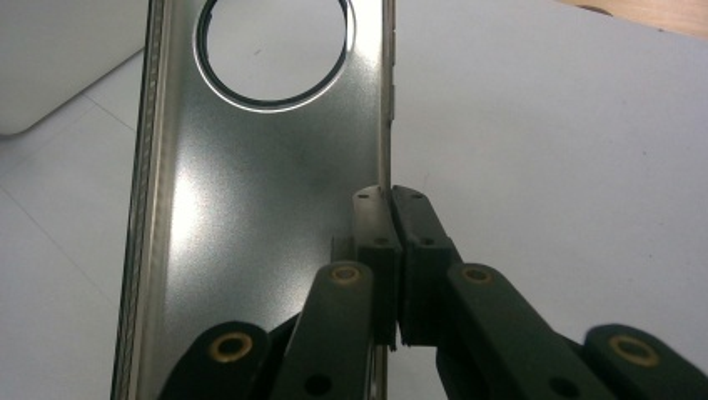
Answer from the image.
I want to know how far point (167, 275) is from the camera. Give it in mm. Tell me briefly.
Seen from the camera, point (167, 275) lies at a depth of 94 mm.
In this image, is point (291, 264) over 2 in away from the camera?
yep
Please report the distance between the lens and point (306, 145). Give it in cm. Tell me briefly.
Point (306, 145) lies at roughly 9.8 cm from the camera.
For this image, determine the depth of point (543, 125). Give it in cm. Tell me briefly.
From where the picture was taken, point (543, 125) is about 24.9 cm away.
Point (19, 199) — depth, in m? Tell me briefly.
Relative to the camera, point (19, 199) sits at a depth of 0.267 m.
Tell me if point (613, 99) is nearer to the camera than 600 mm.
yep
